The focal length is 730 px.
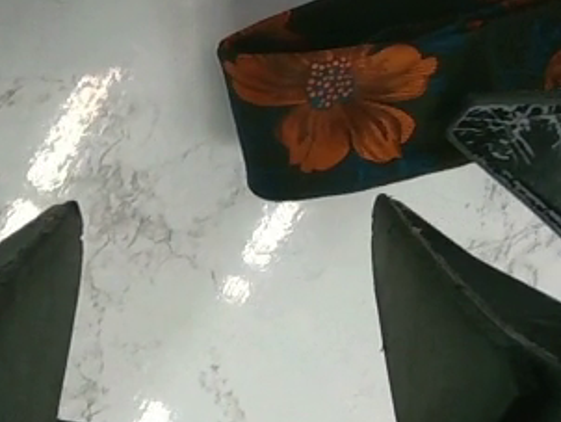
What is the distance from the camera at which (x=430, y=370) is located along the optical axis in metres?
0.107

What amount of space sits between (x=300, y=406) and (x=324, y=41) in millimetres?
145

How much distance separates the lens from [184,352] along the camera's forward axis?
0.247 meters

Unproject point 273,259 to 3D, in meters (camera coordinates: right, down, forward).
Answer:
(-0.002, 0.015, 0.244)

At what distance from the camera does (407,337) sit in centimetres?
12.0

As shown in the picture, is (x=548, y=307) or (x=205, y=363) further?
(x=205, y=363)

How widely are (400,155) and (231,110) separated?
0.050 m

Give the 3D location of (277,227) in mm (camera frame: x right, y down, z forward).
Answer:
(-1, 5, 238)

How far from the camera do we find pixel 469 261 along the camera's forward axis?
0.366 ft

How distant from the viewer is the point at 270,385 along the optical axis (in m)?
0.272

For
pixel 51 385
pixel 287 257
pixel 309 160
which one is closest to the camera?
pixel 51 385

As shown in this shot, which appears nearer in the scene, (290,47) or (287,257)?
(290,47)

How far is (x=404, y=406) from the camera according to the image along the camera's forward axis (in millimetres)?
124

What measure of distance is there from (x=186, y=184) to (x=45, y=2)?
0.068m

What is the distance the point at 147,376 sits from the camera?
0.806ft

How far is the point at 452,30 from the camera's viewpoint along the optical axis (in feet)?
0.685

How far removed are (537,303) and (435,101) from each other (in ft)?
0.360

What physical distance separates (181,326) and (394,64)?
0.113m

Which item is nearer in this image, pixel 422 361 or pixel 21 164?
pixel 422 361

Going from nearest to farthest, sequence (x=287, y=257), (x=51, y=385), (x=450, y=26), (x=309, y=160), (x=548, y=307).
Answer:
(x=548, y=307)
(x=51, y=385)
(x=309, y=160)
(x=450, y=26)
(x=287, y=257)

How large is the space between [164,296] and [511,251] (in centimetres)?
14.0

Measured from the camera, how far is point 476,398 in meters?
0.088

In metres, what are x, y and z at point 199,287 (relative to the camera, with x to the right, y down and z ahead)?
(-0.026, 0.024, 0.237)
